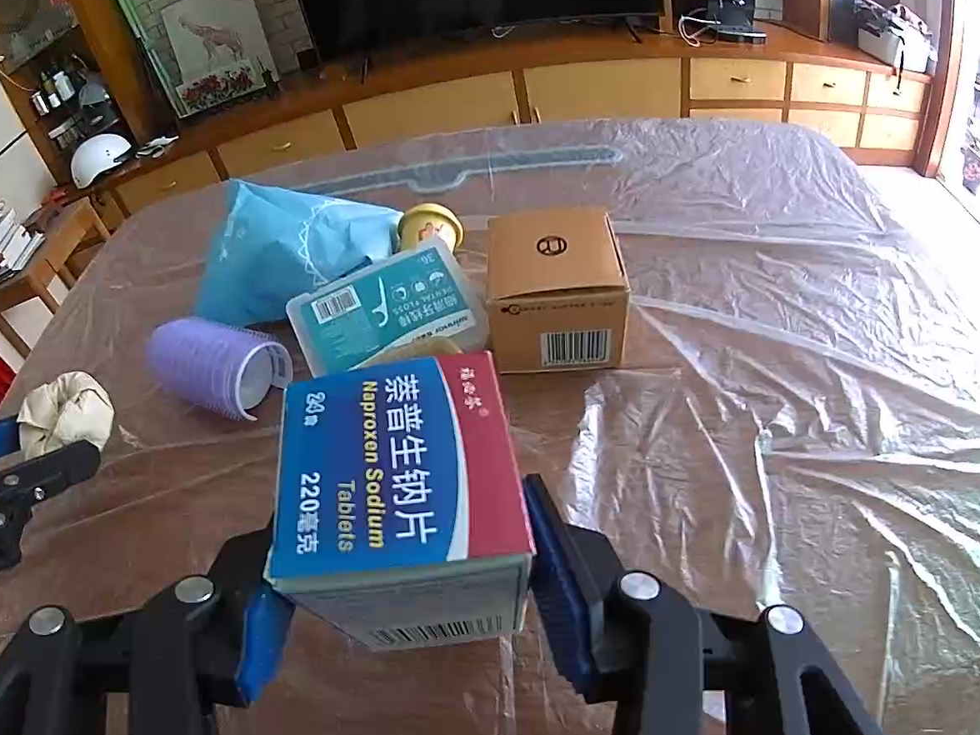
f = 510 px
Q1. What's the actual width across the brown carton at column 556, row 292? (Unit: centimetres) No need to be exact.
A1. Approximately 6 cm.

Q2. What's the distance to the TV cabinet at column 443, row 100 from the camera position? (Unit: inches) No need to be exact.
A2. Approximately 57 in.

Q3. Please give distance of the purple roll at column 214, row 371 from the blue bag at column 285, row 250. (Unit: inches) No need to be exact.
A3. Approximately 3 in.

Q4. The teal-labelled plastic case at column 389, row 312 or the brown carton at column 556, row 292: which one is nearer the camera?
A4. The brown carton.

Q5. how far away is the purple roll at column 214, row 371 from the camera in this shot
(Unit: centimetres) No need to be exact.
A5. Approximately 22 cm.

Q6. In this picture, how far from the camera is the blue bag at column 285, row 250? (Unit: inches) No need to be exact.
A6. Approximately 10 in.

